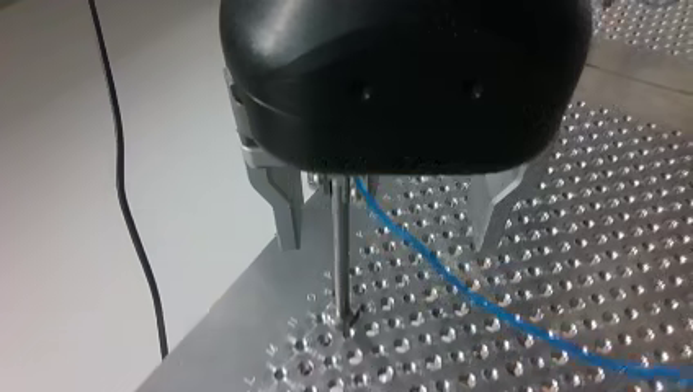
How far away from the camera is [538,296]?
311 millimetres

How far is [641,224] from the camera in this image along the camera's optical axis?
1.149 ft

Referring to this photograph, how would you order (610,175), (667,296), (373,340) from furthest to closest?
(610,175) > (667,296) > (373,340)

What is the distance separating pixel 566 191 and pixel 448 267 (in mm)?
119

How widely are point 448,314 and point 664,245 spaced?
16.6 cm

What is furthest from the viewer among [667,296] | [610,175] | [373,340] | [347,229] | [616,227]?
[610,175]

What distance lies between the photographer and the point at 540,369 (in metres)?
0.279

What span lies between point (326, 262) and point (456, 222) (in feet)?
0.319

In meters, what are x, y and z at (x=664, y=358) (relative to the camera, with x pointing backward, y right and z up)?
(-0.284, 0.178, -0.084)

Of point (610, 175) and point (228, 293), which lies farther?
point (610, 175)

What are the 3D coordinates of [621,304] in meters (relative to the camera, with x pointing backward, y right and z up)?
(-0.306, 0.166, -0.057)

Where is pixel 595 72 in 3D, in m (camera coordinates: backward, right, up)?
(-0.480, 0.234, 0.134)

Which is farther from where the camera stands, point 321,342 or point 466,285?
point 466,285

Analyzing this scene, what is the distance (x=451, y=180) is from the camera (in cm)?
37.9

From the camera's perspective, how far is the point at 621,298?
0.312m

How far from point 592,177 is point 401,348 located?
212 millimetres

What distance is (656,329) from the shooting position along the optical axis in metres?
0.296

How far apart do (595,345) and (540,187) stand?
13.0cm

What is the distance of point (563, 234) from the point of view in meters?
0.344

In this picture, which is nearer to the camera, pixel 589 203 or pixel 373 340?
pixel 373 340

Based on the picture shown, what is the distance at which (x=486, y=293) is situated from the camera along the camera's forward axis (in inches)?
12.28

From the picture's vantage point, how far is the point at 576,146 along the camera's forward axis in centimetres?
40.6

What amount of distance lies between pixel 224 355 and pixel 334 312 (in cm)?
6.8
